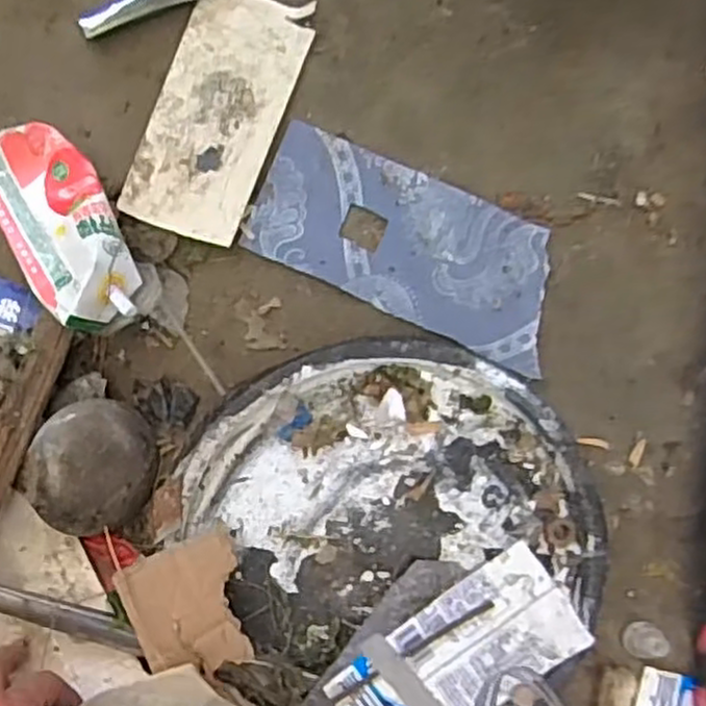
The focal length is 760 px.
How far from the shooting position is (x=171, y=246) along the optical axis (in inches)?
20.84

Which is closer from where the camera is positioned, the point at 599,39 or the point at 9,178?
the point at 9,178

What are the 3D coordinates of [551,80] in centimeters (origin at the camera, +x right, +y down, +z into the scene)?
(12.3, -17.5, 60.7)

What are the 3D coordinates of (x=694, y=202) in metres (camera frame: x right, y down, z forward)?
(0.219, -0.091, 0.610)

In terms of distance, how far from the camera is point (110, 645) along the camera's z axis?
44.7 centimetres

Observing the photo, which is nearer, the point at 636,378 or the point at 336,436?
the point at 336,436

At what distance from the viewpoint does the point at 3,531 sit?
0.451m

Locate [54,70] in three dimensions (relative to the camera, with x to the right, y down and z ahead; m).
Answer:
(-0.209, -0.191, 0.537)

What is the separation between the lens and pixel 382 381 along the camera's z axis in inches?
21.12

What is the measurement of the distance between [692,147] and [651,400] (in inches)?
6.76

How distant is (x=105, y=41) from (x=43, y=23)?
46 mm

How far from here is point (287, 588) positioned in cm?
51.0

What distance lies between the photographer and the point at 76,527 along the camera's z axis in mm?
469

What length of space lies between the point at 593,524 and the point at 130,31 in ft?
1.490

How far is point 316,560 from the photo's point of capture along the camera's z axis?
1.697 ft

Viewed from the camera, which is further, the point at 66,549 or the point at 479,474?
the point at 479,474

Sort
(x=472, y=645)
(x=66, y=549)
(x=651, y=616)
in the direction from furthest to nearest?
(x=651, y=616)
(x=472, y=645)
(x=66, y=549)

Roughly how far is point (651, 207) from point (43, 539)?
18.56 inches

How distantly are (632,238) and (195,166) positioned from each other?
30.4cm

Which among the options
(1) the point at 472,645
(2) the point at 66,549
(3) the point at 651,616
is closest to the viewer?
(2) the point at 66,549

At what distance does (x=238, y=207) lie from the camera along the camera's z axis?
0.532 m

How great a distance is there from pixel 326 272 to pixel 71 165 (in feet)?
0.603

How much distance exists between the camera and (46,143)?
494mm
